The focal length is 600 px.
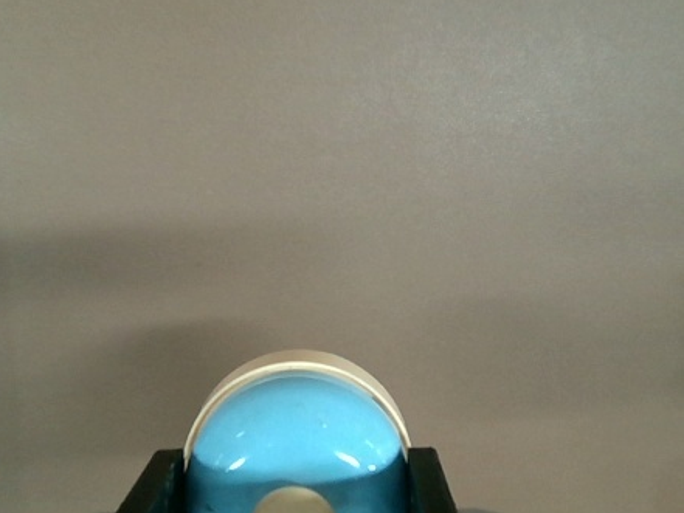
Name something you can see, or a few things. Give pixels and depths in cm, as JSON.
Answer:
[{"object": "held bell", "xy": [297, 492], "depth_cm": 13.3}]

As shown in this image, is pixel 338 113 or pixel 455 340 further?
pixel 455 340

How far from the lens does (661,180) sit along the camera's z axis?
303 mm

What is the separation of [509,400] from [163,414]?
178 millimetres

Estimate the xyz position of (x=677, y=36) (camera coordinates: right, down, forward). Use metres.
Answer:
(0.164, -0.108, 0.294)

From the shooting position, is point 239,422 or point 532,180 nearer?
point 239,422

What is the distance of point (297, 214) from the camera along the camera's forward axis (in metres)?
0.291

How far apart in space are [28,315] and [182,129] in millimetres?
118

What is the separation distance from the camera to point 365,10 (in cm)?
28.0

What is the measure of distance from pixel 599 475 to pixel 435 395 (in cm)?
10.4

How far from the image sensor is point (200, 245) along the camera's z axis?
0.290 metres

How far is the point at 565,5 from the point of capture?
0.942 feet

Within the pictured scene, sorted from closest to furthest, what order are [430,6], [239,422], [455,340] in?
[239,422], [430,6], [455,340]

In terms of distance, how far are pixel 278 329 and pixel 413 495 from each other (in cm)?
16.7

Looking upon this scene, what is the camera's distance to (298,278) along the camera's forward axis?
0.296 m

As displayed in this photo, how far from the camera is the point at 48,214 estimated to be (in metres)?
0.283

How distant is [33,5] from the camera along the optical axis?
0.269 m

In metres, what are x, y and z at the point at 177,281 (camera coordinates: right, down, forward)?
(-0.080, 0.012, 0.292)
